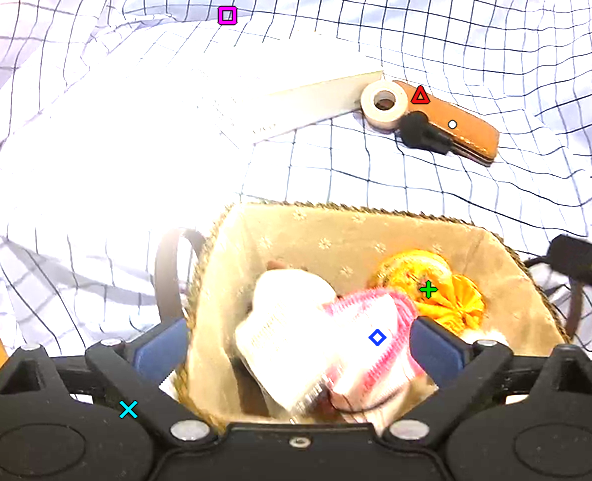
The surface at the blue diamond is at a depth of 20.0 cm.
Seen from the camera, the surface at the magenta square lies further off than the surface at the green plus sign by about 22.9 cm.
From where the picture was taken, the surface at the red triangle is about 38.8 cm away.
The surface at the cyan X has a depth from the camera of 6.8 cm.
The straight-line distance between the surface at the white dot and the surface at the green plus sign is 20.4 cm.
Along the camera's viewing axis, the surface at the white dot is 35.9 cm out.
